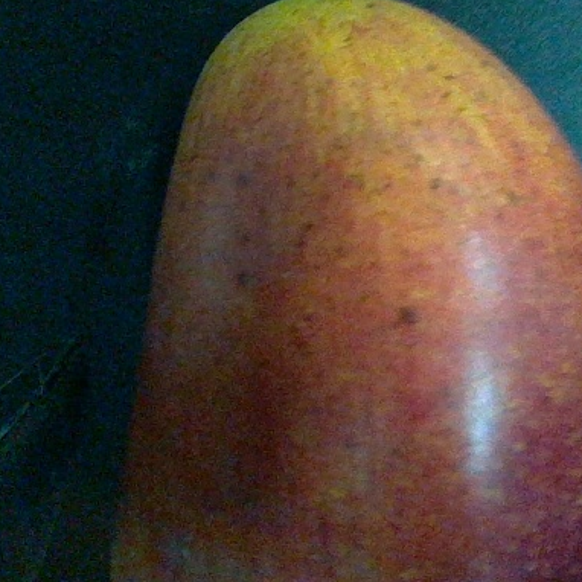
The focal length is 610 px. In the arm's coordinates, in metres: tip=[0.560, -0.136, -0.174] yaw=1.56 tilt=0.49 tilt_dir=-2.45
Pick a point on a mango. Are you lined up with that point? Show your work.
Mango: pixel (380, 310)
Going straight down, the gripper lands at: (336, 359)
Error right in the image ≈ 0.014 m
Error up in the image ≈ 0.020 m
Image right, in the arm's axes = (cos(yaw), sin(yaw)) = (cos(1.56), sin(1.56)) = (0.011, 1.000)
Image up, in the arm's axes = (-sin(yaw), cos(yaw)) = (-1.000, 0.011)
Move = error right × image right + error up × image up = 0.014 × (0.011, 1.000) + 0.020 × (-1.000, 0.011) = (-0.020, 0.014) m
New position = tip + move = (0.560, -0.136) + (-0.020, 0.014) = (0.540, -0.122) m
Distance to move = √((-0.020)² + 0.014²) = 0.024 m
Lined up (within 0.02 m)? 0.024 ≥ 0.02, so no
